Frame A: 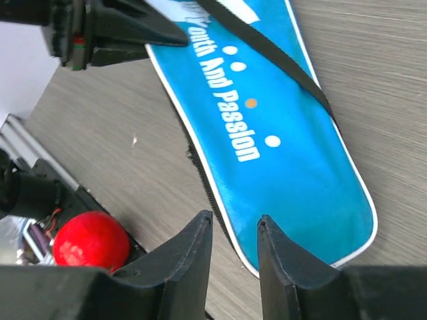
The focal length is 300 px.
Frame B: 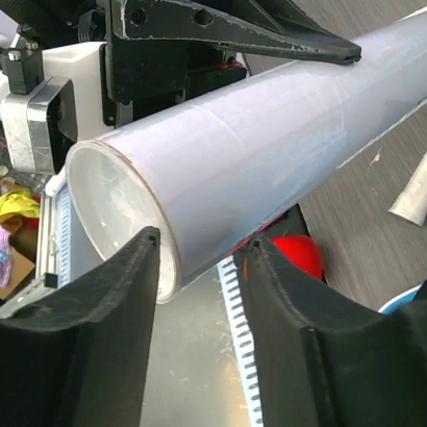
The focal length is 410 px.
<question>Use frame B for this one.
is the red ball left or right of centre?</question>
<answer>right</answer>
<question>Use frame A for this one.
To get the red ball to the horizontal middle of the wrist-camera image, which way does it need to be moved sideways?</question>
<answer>right</answer>
